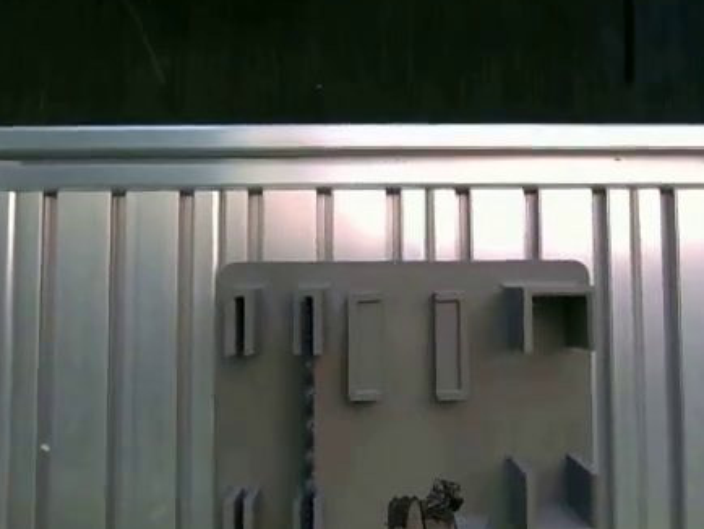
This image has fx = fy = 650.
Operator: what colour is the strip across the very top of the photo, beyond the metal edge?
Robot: it's a very dark, almost black colour.
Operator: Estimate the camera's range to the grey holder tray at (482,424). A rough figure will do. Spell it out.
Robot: fourteen inches
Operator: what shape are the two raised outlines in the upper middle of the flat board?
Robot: they're tall, narrow rectangles.
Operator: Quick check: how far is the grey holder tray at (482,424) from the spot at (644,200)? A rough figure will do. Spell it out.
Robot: six inches
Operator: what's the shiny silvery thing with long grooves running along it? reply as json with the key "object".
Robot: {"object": "grooved metal table surface"}
